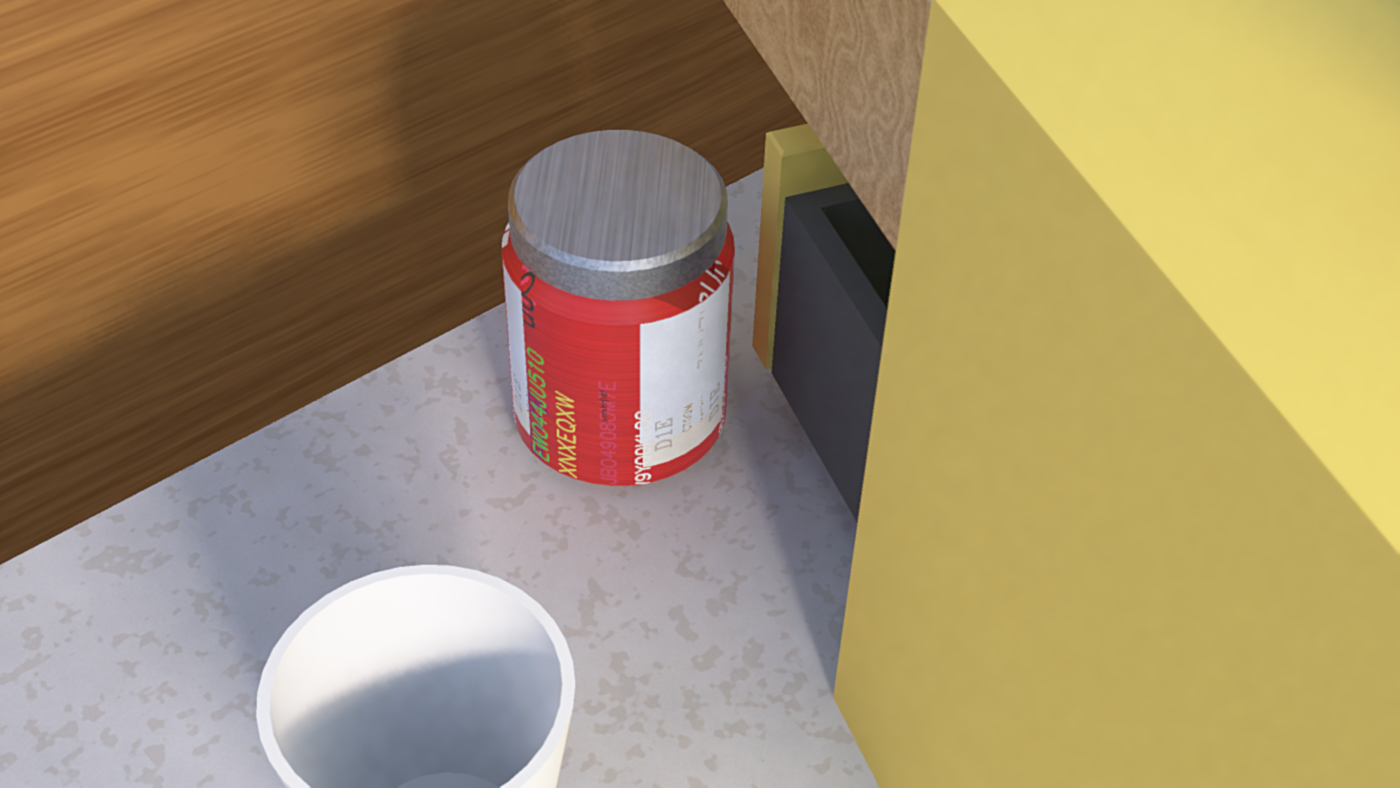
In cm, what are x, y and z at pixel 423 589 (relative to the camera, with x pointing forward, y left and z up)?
(43.7, 6.9, -4.9)

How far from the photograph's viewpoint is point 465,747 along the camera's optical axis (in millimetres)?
471

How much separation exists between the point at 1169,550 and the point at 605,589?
0.256 meters

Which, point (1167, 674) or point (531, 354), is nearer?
point (1167, 674)

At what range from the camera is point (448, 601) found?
0.439 metres

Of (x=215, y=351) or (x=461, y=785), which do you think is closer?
(x=461, y=785)

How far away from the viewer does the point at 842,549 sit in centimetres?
54.2

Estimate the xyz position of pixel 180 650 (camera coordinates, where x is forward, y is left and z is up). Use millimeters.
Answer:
(509, 152, -75)

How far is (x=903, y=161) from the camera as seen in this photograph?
43.2 cm

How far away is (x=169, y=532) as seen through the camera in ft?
1.772

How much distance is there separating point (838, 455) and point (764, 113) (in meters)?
0.427

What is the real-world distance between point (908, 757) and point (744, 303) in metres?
0.212

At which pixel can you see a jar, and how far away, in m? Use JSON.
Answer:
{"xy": [618, 306], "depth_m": 0.500}

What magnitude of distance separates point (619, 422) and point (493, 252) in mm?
331

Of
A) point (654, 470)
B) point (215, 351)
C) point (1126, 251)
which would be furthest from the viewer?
point (215, 351)

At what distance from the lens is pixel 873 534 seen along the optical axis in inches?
17.26

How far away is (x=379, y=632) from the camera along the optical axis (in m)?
0.441

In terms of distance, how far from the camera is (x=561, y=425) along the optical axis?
53.7cm
